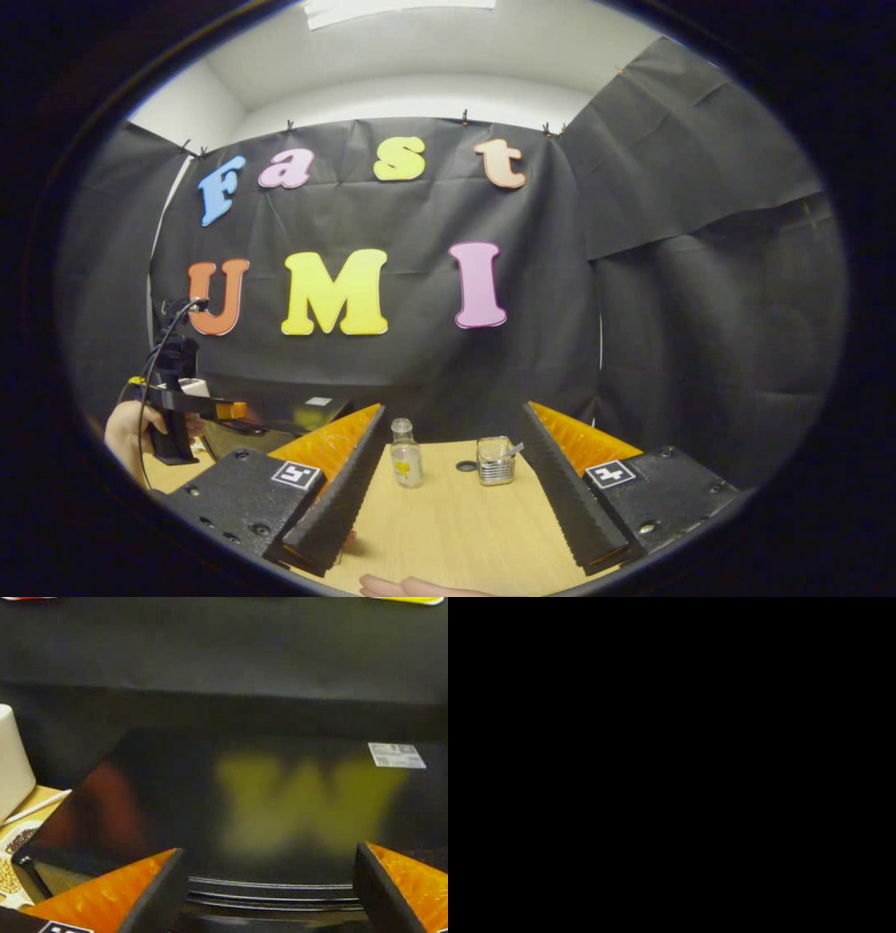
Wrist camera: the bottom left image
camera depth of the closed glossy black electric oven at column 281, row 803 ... 22.5 centimeters.
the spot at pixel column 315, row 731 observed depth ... 48.6 centimeters.
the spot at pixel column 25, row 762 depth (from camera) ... 49.6 centimeters.
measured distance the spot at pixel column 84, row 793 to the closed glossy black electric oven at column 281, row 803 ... 13.2 centimeters.
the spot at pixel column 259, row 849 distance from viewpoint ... 18.6 centimeters.
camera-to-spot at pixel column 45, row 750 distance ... 54.9 centimeters.
